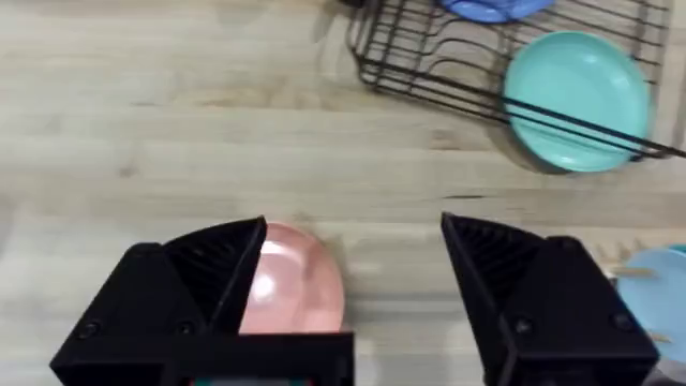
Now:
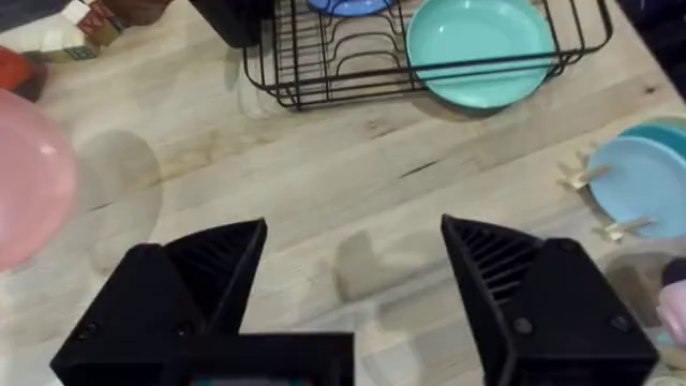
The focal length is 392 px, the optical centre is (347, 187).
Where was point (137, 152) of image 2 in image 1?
[200, 65]
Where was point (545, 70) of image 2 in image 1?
[628, 153]
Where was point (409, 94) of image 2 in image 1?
[486, 120]
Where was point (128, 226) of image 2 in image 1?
[164, 135]
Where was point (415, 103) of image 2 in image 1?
[488, 131]
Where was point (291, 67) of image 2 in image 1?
[383, 43]
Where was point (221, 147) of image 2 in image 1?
[284, 95]
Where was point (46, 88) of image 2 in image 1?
out of view
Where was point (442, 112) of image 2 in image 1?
[509, 150]
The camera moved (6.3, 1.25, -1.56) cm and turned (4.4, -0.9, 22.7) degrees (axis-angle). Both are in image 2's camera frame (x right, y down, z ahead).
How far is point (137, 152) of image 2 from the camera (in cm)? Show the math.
Same point in image 1: (200, 65)
Lens distortion: small
With the camera's turn undone = (200, 65) rotated by (-4.4, 0.9, -22.7) degrees = (180, 160)
Shift in x = 180 - 137 = 43 px
Pixels from centre = 180 - 347 = -167 px
Depth = (focal length * move right - pixels from centre * move ahead) / shift = (392 * 6.3 - (-167) * (-1.56)) / 43 = (2469.6 - 260.52) / 43 = 2209.08 / 43 = 51.4 cm
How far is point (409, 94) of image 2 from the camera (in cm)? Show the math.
Same point in image 1: (486, 120)
Lens distortion: small
With the camera's turn undone = (486, 120) rotated by (-4.4, 0.9, -22.7) degrees = (460, 101)
Shift in x = 460 - 409 = 51 px
Pixels from centre = 460 - 347 = 113 px
Depth = (focal length * move right - pixels from centre * move ahead) / shift = (392 * 6.3 - 113 * (-1.56)) / 51 = (2469.6 - (-176.28)) / 51 = 2645.88 / 51 = 51.9 cm
